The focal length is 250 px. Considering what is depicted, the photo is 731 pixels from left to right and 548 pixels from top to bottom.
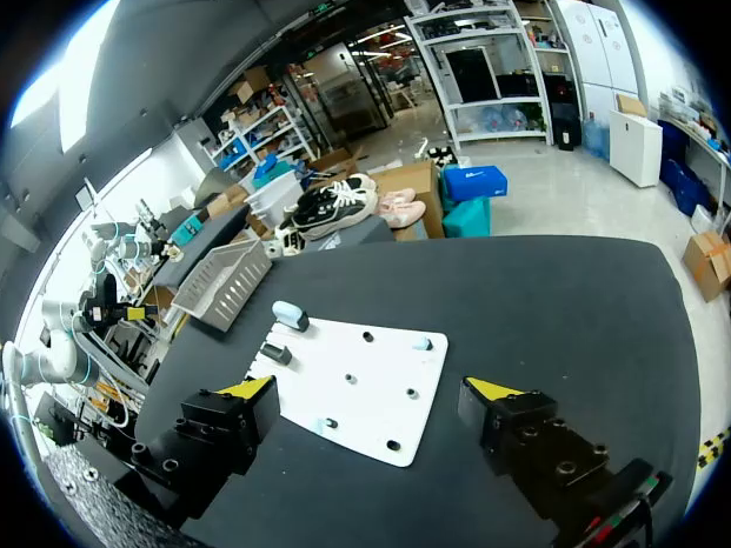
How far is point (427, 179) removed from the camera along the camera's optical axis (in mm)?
1117

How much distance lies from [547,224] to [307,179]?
247.3 cm

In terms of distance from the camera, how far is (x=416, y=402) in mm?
231

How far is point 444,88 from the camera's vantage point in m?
2.180

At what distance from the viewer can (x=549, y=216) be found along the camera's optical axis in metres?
1.299

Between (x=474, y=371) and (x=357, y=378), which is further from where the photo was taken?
(x=357, y=378)

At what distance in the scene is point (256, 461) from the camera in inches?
9.74

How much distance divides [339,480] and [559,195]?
208.4cm

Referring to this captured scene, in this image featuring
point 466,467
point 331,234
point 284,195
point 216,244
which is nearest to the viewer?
point 466,467

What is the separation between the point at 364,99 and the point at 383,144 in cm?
139.1

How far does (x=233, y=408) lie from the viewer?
61mm

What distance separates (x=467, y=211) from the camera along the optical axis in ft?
3.765

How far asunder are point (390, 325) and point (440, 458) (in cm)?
18.5

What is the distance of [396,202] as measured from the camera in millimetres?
947

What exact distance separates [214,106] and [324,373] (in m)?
5.447

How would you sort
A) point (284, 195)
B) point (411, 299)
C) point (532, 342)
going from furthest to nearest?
point (284, 195) → point (411, 299) → point (532, 342)

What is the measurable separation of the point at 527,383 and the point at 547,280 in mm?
146

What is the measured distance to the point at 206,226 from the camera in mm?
1749

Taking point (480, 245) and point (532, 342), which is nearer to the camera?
point (532, 342)

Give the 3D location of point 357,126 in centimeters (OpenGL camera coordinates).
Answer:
(-17.5, 296.9, -435.1)

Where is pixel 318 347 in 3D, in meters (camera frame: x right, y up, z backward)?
(-0.068, -0.105, -0.342)

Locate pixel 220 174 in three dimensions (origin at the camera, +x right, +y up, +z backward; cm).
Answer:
(-263.1, 185.3, -372.3)

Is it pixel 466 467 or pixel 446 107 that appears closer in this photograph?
pixel 466 467
